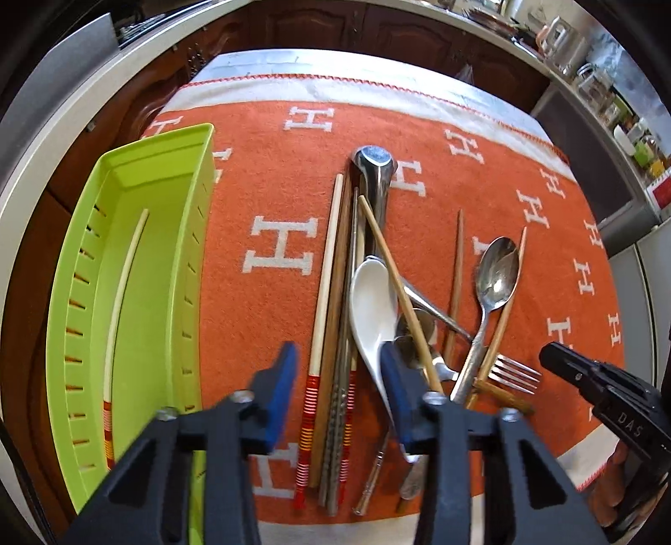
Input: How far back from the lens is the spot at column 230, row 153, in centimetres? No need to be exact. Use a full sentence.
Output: The z-distance from the camera to the spot at column 230, row 153 is 20cm.
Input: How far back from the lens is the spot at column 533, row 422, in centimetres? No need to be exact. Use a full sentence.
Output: The z-distance from the camera to the spot at column 533, row 422 is 15cm.
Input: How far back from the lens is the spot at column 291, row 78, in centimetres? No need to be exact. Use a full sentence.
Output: The z-distance from the camera to the spot at column 291, row 78 is 25cm.
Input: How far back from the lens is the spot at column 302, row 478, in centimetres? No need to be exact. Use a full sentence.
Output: The z-distance from the camera to the spot at column 302, row 478 is 12cm.
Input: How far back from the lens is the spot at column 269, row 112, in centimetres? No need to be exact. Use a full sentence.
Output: The z-distance from the camera to the spot at column 269, row 112 is 22cm.
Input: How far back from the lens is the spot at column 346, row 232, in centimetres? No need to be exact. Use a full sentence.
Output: The z-distance from the camera to the spot at column 346, row 232 is 18cm.
